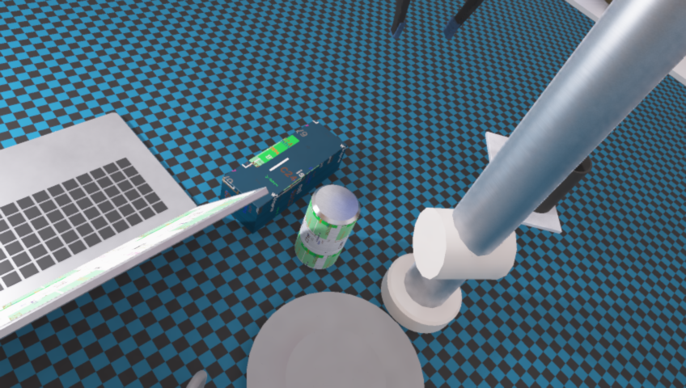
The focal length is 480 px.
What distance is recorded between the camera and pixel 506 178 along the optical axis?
0.471 metres

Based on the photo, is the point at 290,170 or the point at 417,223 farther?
the point at 290,170

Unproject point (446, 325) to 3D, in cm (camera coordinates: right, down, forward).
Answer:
(14.6, 18.6, 67.8)

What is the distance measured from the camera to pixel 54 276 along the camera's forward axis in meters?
0.575

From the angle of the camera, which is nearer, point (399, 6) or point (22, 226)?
point (22, 226)

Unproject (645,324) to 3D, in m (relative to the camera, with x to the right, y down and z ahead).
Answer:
(0.502, 0.217, 0.796)

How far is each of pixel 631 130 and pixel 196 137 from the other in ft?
3.353

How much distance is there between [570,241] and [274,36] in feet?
2.337

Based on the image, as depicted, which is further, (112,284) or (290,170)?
(290,170)

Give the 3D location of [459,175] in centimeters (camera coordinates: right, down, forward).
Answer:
(22.0, -3.4, 89.9)

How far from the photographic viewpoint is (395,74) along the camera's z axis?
1.046 meters

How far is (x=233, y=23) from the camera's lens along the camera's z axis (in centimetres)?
100.1

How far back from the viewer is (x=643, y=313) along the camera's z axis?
0.810m

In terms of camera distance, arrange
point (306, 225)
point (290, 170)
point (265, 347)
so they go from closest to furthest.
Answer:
1. point (265, 347)
2. point (306, 225)
3. point (290, 170)

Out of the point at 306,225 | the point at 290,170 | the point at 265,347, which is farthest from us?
the point at 290,170

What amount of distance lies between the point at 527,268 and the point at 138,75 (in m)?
0.744

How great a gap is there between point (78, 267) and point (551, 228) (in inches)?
26.35

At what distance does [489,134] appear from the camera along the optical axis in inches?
33.70

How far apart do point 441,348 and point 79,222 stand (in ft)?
1.688

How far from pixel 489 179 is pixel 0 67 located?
0.771 meters

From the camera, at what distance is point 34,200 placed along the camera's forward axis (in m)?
0.627

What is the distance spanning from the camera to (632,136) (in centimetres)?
115.3

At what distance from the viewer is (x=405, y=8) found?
2.202 feet
